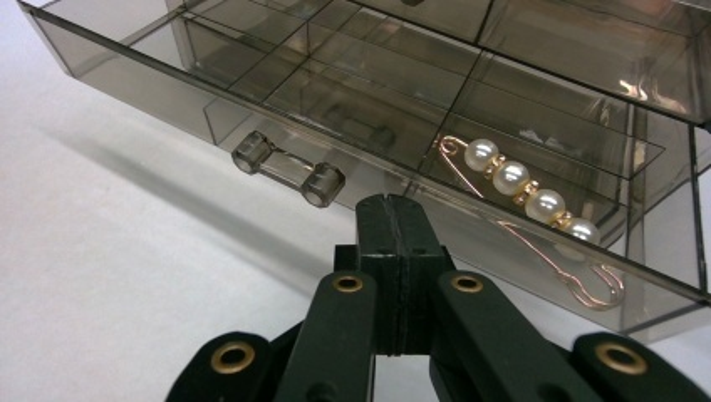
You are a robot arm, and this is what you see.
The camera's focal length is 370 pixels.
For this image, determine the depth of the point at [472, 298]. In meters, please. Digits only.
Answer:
0.064
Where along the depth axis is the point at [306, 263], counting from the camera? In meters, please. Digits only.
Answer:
0.146
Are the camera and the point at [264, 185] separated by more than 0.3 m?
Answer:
no
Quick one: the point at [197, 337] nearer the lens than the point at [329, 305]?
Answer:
no
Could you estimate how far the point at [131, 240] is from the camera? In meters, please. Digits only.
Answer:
0.145
